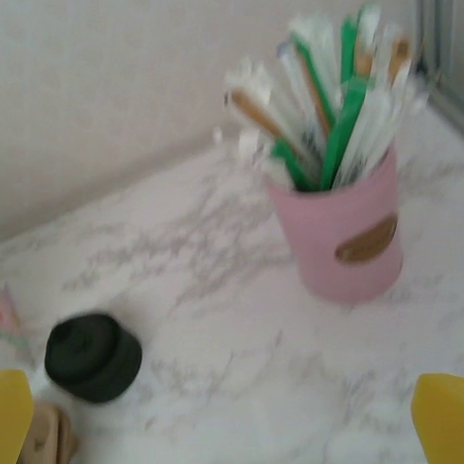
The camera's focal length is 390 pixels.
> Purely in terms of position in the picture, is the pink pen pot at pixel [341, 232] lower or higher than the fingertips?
higher
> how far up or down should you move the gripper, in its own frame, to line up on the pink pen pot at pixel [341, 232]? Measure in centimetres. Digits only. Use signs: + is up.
-4.7
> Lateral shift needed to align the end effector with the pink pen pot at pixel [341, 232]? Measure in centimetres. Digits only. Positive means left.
-9.1
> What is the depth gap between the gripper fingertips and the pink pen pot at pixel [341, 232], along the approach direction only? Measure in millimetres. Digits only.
204
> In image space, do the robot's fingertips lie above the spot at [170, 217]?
no
